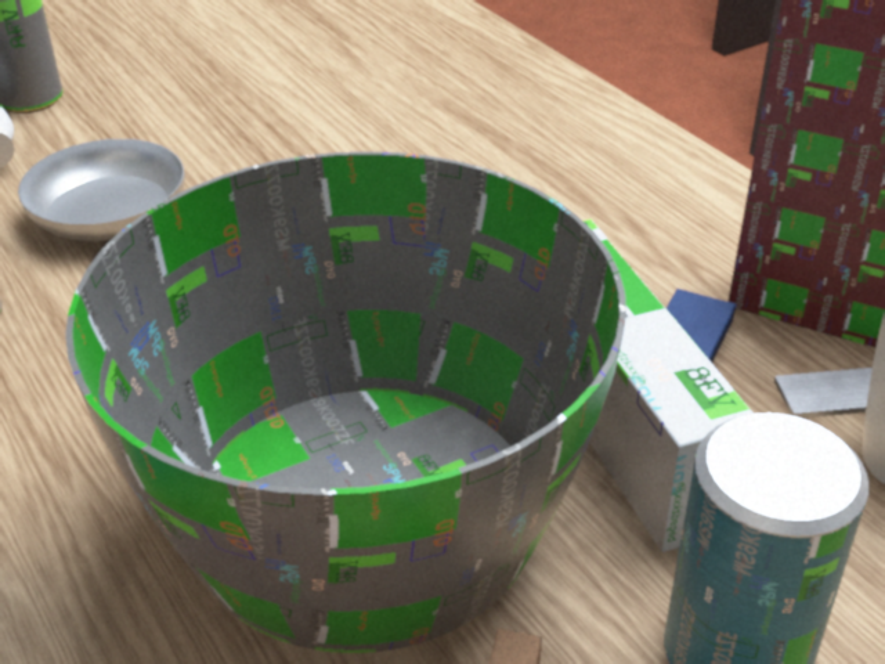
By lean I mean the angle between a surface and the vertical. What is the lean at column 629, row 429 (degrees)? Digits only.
0

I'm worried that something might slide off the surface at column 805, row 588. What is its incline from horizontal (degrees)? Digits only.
90

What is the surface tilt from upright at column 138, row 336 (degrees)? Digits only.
12

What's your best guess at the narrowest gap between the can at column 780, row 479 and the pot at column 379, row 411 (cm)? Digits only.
4.3

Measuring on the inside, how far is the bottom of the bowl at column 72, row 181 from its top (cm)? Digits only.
2.2

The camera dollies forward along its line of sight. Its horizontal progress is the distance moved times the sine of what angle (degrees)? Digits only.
51

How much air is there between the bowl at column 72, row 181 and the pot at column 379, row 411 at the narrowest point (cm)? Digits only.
17.5

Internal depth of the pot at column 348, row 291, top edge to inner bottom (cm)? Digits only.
13.6

